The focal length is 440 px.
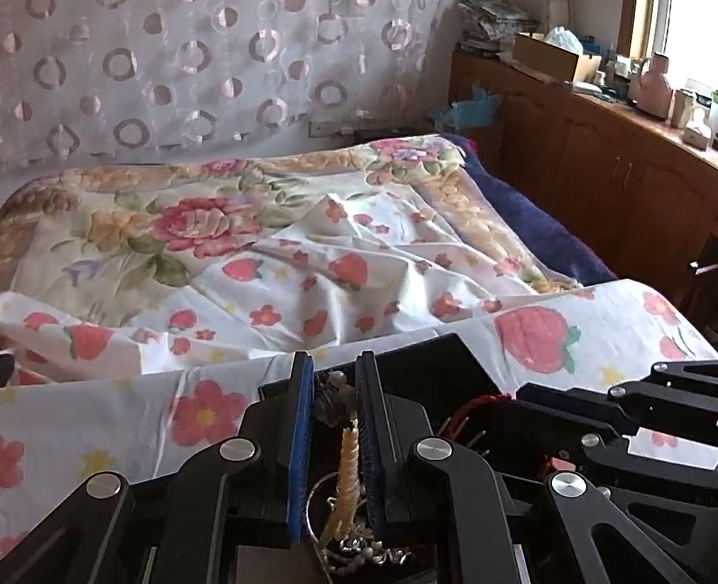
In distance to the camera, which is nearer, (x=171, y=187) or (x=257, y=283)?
(x=257, y=283)

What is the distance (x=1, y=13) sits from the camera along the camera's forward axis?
41.45 inches

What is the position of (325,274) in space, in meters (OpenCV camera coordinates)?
(-0.062, -0.033, 0.811)

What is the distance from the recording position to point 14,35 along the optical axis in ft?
3.744

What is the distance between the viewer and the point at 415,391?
0.896 feet

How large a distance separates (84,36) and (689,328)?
6.729ft

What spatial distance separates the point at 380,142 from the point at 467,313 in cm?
83.9

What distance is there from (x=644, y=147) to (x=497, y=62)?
0.866 meters

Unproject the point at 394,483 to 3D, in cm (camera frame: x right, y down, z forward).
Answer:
(0.7, 3.5, 7.4)

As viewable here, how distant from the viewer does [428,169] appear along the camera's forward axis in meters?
1.200

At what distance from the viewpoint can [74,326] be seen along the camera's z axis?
546 millimetres

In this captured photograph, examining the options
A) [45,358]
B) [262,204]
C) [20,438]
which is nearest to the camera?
[20,438]

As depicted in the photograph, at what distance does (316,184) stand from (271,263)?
0.353m

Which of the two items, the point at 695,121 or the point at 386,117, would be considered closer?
the point at 695,121

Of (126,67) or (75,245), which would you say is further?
(126,67)

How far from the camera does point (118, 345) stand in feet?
1.755

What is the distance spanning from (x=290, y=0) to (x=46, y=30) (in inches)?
42.25

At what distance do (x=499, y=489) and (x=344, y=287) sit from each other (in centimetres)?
71.9

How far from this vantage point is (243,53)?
163.4 cm

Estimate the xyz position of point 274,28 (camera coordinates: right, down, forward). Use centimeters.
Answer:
(-35.6, -113.0, 160.7)

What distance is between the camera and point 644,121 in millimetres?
1192

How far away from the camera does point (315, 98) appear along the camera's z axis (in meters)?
1.885

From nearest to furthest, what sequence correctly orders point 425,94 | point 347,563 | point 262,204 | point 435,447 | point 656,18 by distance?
point 435,447 → point 347,563 → point 262,204 → point 656,18 → point 425,94
